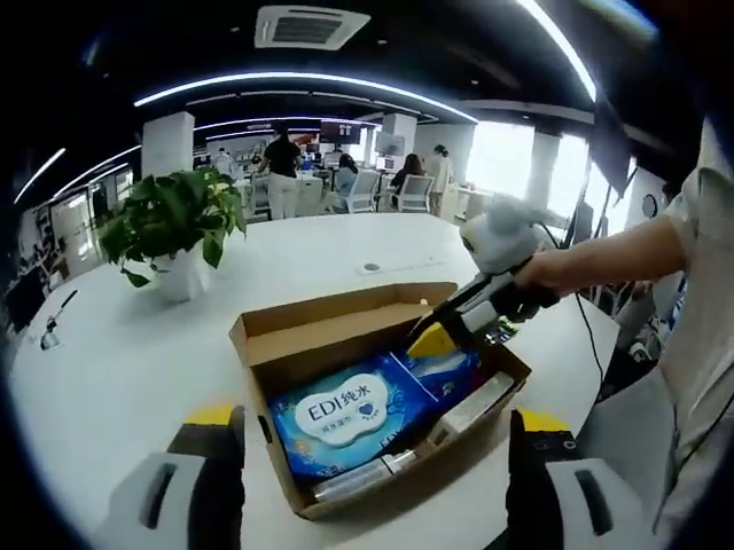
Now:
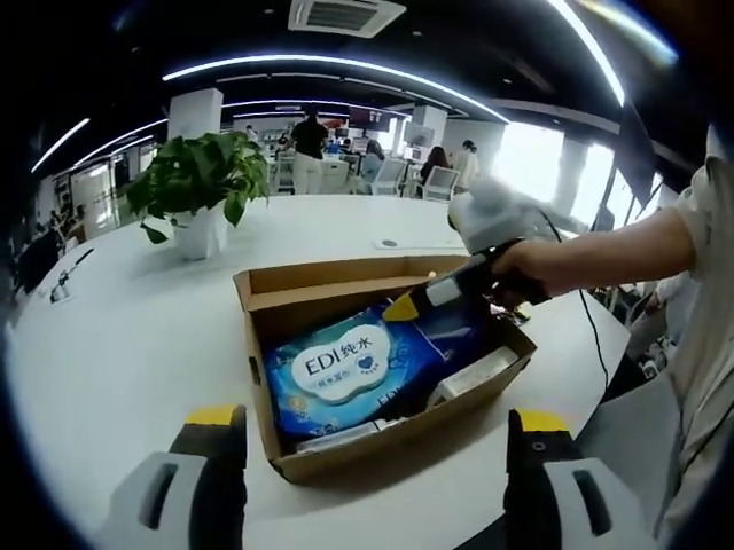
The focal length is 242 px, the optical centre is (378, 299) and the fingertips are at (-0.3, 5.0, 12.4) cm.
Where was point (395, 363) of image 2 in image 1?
[393, 409]
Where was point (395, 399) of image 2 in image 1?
[395, 440]
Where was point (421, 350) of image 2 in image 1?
[415, 395]
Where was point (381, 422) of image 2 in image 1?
[388, 457]
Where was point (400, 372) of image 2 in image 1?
[399, 417]
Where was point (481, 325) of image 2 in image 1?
[476, 352]
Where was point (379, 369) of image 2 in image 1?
[379, 415]
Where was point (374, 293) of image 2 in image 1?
[370, 338]
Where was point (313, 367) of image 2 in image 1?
[316, 413]
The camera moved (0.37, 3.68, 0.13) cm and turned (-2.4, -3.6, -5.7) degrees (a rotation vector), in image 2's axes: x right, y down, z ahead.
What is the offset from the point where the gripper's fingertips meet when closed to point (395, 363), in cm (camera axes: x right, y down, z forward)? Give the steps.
In image 1: (393, 409)
Lens distortion: too large to triangulate
Depth by eye ≈ 24.9 cm
Right of the camera ≈ 1.8 cm
Down from the camera ≈ 6.8 cm
From the fingertips = (right, down, depth) − fingertips = (1.8, 6.8, 24.9) − (-0.3, 5.0, 12.4) = (2.1, 1.8, 12.5) cm
Would closing now pinch that exact spot? no
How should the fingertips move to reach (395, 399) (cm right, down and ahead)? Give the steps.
In image 1: (395, 440)
Lens distortion: too large to triangulate
Depth by eye ≈ 22.9 cm
Right of the camera ≈ 1.6 cm
Down from the camera ≈ 10.0 cm
From the fingertips = (right, down, depth) − fingertips = (1.6, 10.0, 22.9) − (-0.3, 5.0, 12.4) = (1.9, 5.0, 10.5) cm
Would closing now pinch that exact spot? no
